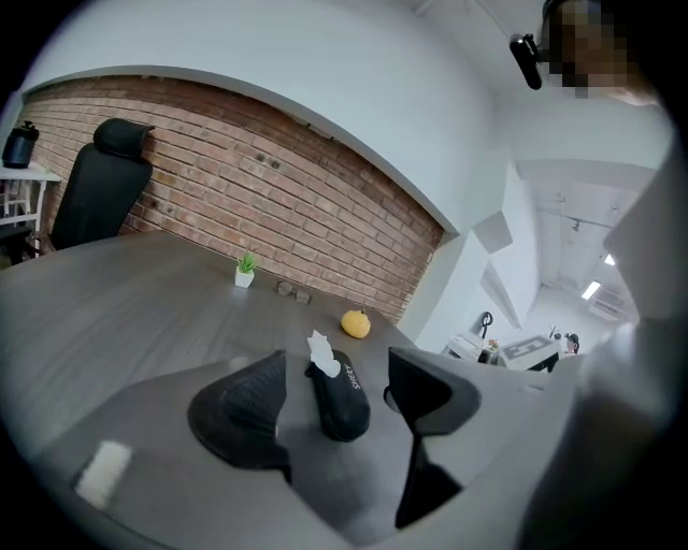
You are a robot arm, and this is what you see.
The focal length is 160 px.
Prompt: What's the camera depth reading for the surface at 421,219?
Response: 90.6 cm

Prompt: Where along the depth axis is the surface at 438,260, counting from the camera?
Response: 97.3 cm

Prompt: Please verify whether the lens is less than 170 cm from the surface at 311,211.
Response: Yes

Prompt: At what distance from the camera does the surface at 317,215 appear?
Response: 70.1 cm

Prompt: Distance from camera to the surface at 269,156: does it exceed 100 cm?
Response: No

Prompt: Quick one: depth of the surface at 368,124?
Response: 52.8 cm

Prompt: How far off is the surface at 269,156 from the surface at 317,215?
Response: 33.1 cm

